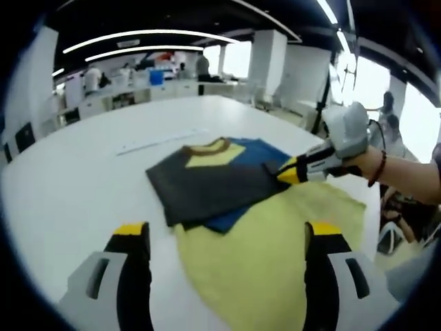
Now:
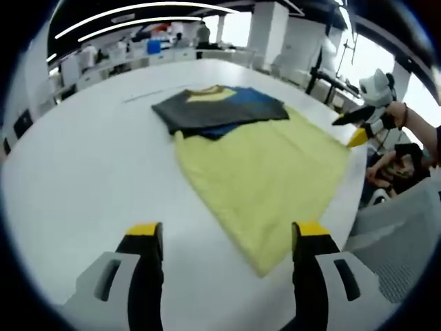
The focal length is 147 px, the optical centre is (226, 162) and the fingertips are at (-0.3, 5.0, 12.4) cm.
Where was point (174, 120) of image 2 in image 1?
[172, 202]
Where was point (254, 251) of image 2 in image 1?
out of view
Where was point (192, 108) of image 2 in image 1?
[193, 181]
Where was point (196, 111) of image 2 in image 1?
[198, 186]
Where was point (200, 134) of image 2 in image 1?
[204, 225]
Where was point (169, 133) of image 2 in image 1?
[166, 220]
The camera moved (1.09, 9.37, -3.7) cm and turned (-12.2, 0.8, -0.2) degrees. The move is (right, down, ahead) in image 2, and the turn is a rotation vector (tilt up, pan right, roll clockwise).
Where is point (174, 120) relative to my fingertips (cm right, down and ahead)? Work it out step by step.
In image 1: (172, 202)
Lens distortion: too large to triangulate
Estimated depth: about 25.4 cm
Right of the camera: about -9.6 cm
Down from the camera: about -7.9 cm
Offset = (right, down, depth) - fingertips = (-9.6, -7.9, 25.4) - (-0.3, 5.0, 12.4) = (-9.3, -12.9, 13.0) cm
Between the fingers? no
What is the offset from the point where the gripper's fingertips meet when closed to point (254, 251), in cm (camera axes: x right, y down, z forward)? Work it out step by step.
In image 1: out of view, so can't triangulate
Estimated depth: about 12.7 cm
Right of the camera: about 2.9 cm
Down from the camera: about 9.0 cm
Offset = (right, down, depth) - fingertips = (2.9, 9.0, 12.7) - (-0.3, 5.0, 12.4) = (3.2, 4.0, 0.3) cm
Between the fingers? no
